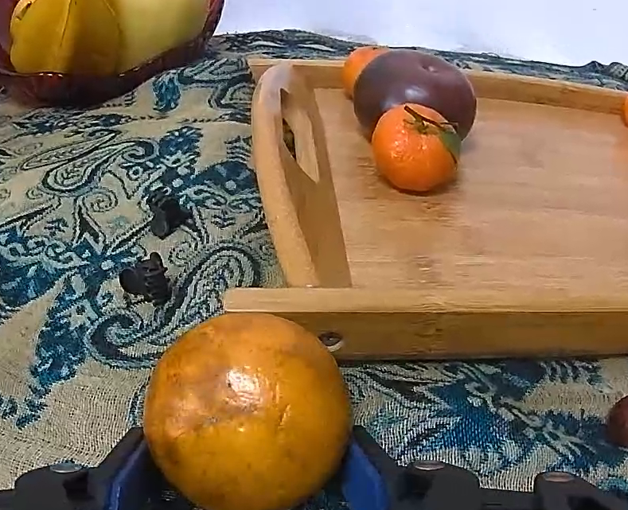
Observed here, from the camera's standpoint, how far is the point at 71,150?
32.0cm

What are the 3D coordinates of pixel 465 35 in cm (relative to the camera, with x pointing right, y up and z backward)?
(18.5, 26.4, -66.6)

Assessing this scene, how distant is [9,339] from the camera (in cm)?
19.6

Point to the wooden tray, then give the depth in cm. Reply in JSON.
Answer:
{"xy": [571, 241], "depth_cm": 25.0}

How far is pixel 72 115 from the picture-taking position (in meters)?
0.39

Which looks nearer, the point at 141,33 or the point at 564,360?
the point at 564,360

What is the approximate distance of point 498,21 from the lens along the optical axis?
2.152 feet

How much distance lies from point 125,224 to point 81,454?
0.12 meters

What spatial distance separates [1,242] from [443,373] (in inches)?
7.71

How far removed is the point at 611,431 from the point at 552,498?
106 mm

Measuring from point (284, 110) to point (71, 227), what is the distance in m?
0.13

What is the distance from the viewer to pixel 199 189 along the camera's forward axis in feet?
0.89

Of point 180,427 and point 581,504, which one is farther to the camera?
point 180,427

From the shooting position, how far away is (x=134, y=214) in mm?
265

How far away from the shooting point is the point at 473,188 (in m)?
0.28

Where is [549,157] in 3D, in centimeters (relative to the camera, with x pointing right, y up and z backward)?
(13.7, 5.8, -32.3)

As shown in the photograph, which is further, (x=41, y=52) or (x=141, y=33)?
(x=141, y=33)

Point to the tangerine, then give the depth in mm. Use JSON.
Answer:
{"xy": [414, 149], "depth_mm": 257}

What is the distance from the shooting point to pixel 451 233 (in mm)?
247
